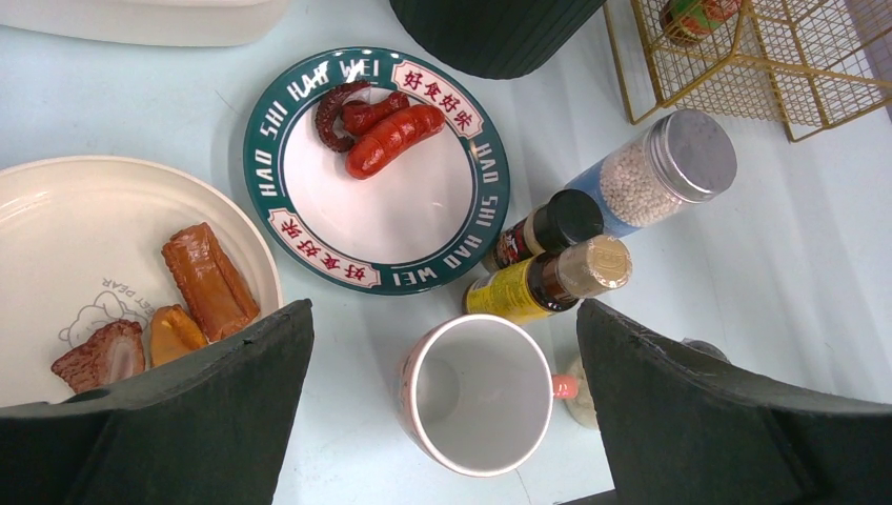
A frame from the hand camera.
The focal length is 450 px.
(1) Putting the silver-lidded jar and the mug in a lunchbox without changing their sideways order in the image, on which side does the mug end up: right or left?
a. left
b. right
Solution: a
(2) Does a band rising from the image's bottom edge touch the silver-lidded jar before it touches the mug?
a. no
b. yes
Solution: a
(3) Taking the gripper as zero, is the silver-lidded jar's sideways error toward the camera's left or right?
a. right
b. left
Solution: a
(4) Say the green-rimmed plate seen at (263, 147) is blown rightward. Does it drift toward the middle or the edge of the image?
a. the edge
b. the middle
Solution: b
